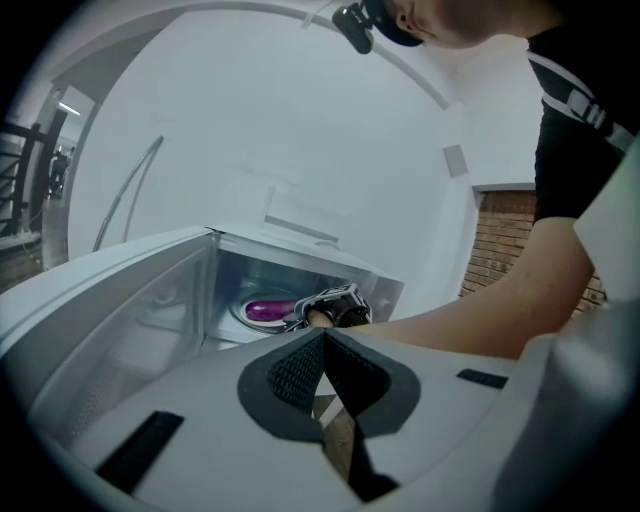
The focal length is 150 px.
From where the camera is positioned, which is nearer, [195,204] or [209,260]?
[209,260]

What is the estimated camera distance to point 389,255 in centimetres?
76.1

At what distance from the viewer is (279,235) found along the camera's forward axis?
0.56 meters

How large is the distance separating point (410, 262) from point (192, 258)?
0.96 metres

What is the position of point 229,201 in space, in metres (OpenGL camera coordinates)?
(-0.349, 0.200, -0.502)

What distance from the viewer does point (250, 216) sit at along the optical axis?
1.753 ft

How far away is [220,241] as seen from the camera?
23.7 centimetres

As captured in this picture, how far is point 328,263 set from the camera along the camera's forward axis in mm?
305

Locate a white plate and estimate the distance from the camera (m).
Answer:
(246, 318), 0.338 m

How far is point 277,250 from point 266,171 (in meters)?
0.42

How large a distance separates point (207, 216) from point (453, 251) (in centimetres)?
131.6

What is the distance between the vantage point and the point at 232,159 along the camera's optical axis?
474mm

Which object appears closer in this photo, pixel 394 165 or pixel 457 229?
pixel 394 165

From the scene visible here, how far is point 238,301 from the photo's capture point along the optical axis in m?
0.39

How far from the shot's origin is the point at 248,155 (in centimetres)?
48.9

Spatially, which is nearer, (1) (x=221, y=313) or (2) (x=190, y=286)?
(2) (x=190, y=286)

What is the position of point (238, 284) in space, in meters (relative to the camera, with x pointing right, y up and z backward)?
(-0.282, -0.102, -0.469)

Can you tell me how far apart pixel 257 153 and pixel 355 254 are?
0.60 metres
